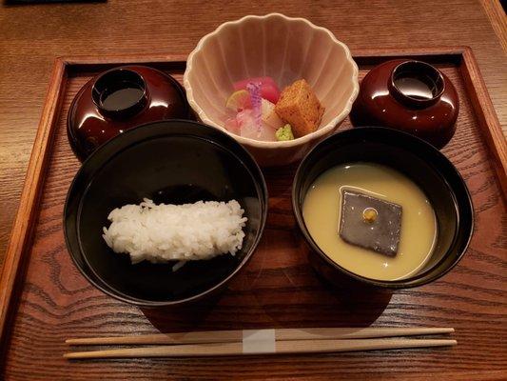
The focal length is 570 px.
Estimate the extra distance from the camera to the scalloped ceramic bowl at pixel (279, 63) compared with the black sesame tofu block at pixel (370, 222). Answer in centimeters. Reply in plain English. Along the optical axis, the scalloped ceramic bowl at pixel (279, 63) is offset behind the black sesame tofu block at pixel (370, 222) by 9.1 centimetres.
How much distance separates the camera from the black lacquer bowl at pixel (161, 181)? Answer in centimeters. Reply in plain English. The black lacquer bowl at pixel (161, 181) lies at roughly 39.8 centimetres from the camera.
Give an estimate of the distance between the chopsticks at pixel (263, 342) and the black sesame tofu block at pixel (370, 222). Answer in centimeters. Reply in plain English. The real-world distance between the chopsticks at pixel (263, 342) and the black sesame tofu block at pixel (370, 222) is approximately 10.1 centimetres.
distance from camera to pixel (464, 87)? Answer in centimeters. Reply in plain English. Along the camera's viewing axis, pixel (464, 87) is 45.6 centimetres out.
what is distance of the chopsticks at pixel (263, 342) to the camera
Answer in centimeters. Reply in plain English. The distance from the camera to the chopsticks at pixel (263, 342) is 34.9 centimetres.
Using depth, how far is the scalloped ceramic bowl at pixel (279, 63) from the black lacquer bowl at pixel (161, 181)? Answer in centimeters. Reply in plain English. The real-world distance between the scalloped ceramic bowl at pixel (279, 63) and the black lacquer bowl at pixel (161, 181) is approximately 14.1 centimetres.
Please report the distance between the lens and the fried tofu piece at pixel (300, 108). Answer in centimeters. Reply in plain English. The range from the camera to the fried tofu piece at pixel (300, 108) is 39.2 centimetres.
